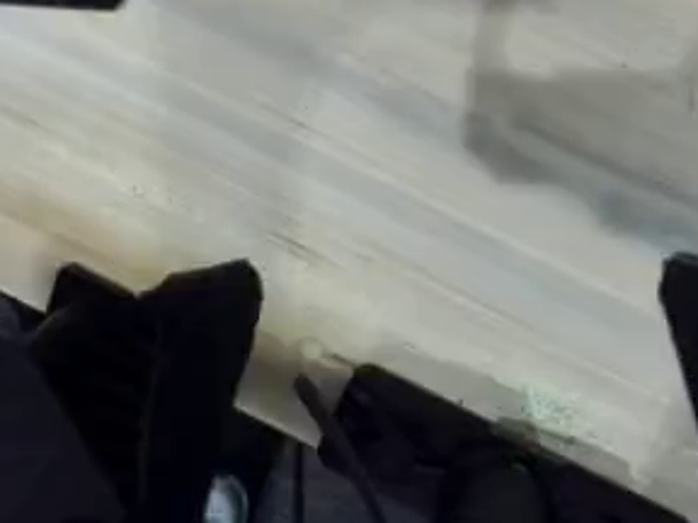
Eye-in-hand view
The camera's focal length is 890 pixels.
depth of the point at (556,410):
455mm
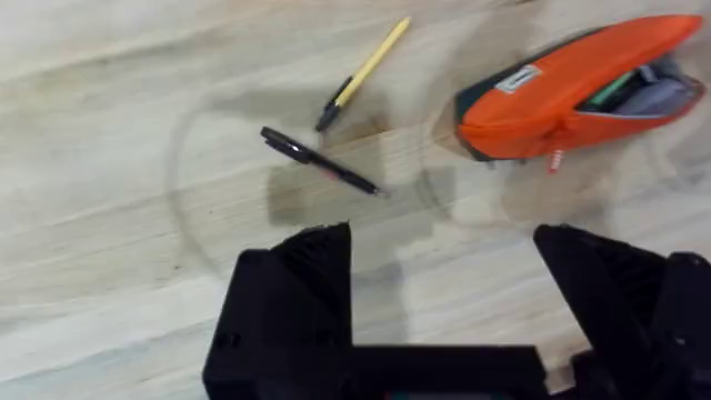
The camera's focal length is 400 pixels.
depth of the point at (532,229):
458mm
